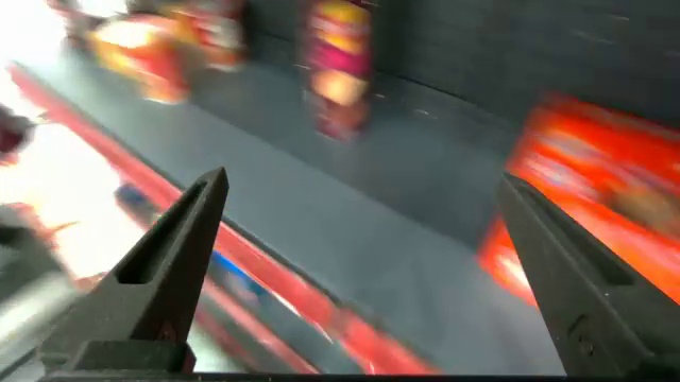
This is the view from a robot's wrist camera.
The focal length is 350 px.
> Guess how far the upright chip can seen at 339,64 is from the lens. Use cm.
The depth is 42.3 cm.
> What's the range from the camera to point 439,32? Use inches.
I'd say 17.1 in.
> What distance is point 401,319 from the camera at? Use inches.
Roughly 12.8 in.
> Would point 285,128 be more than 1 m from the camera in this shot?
no
